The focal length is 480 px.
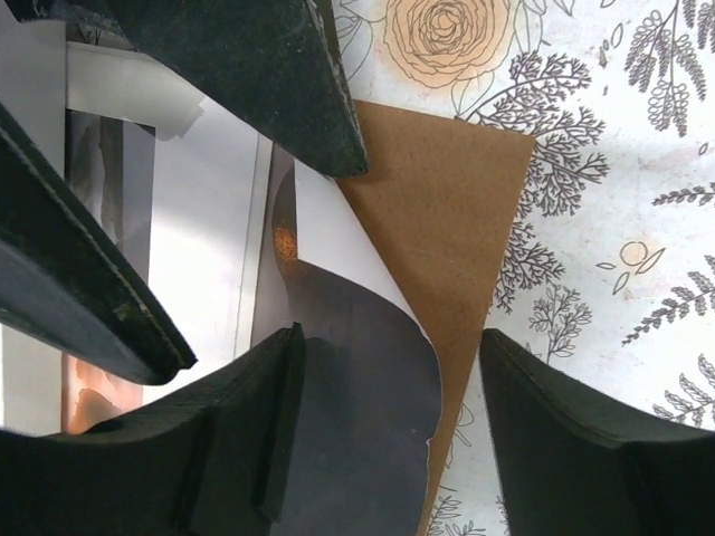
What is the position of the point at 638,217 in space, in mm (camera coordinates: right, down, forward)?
(82, -15, 134)

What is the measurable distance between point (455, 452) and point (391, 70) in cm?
13.3

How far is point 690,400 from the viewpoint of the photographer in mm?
136

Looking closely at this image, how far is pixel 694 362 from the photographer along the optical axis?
0.441ft

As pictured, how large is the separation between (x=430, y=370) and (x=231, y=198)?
0.096 meters

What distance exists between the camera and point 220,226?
18.6 centimetres

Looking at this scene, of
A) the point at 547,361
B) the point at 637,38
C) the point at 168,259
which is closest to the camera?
the point at 637,38

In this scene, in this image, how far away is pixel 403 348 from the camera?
16.8cm

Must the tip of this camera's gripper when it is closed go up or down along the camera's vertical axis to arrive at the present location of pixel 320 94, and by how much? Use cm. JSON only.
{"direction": "up", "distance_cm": 6.5}

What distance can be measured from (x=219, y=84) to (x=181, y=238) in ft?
0.253

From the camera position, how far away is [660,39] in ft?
0.407

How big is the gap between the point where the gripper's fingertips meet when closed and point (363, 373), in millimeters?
33

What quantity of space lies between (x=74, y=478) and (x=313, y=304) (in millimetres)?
128

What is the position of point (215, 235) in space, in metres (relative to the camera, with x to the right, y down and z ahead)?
(-0.054, -0.012, 0.188)

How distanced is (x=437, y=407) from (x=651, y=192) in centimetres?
9.8

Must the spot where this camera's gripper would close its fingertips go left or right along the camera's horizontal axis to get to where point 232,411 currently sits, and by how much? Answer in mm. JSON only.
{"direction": "left", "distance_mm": 33}

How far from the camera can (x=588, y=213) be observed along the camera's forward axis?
5.46 inches

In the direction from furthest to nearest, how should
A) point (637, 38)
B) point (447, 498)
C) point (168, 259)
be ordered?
1. point (168, 259)
2. point (447, 498)
3. point (637, 38)

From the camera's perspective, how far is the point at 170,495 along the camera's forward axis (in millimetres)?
64

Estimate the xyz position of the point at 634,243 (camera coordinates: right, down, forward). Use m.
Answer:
(0.082, -0.007, 0.135)

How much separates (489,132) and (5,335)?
206mm

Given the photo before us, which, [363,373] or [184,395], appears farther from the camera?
[363,373]

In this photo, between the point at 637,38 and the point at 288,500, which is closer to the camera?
the point at 637,38

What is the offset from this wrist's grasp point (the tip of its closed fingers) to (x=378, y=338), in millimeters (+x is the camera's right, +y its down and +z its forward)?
(-3, 5, 22)

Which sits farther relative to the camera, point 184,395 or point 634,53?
point 634,53

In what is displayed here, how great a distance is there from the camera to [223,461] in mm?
82

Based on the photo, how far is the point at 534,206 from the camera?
0.473 feet
